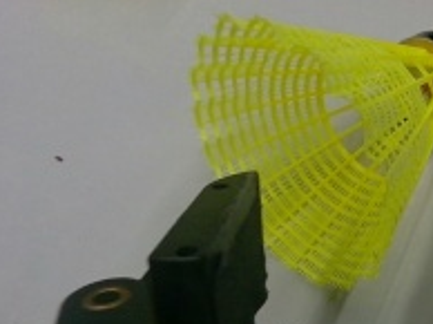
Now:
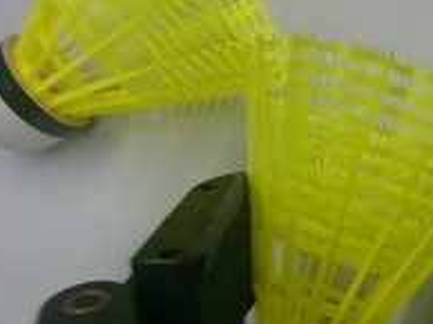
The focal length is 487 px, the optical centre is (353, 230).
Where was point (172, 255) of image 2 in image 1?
on the gripper
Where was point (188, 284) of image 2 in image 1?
on the gripper
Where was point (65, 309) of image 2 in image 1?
on the gripper
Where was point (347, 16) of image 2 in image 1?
out of view
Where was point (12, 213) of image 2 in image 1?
out of view
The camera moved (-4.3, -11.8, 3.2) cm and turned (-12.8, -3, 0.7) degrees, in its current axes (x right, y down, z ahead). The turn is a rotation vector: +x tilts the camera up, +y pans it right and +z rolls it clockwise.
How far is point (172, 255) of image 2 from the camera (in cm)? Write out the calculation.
Same point in image 1: it moves with the camera, so can't triangulate
Estimated depth ≈ 7.1 cm
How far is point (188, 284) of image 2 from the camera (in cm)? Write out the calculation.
Same point in image 1: it moves with the camera, so can't triangulate
Estimated depth ≈ 6.8 cm
